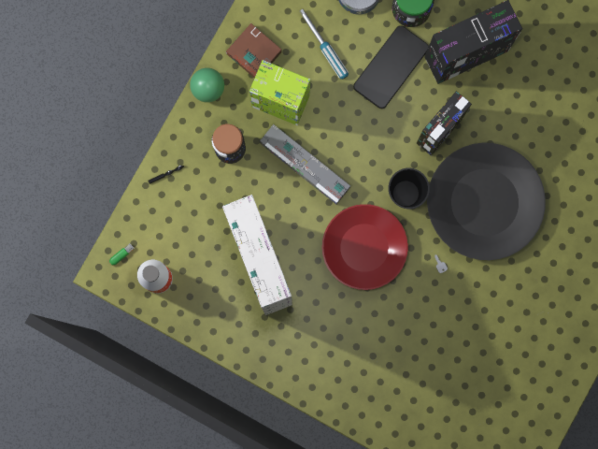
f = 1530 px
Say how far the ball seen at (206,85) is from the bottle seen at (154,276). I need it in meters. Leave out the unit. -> 0.39
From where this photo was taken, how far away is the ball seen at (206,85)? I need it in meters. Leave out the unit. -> 2.93
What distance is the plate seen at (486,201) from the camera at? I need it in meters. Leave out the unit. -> 2.97
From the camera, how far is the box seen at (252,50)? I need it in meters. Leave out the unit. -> 2.98
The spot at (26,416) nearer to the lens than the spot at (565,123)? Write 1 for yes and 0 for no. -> 0
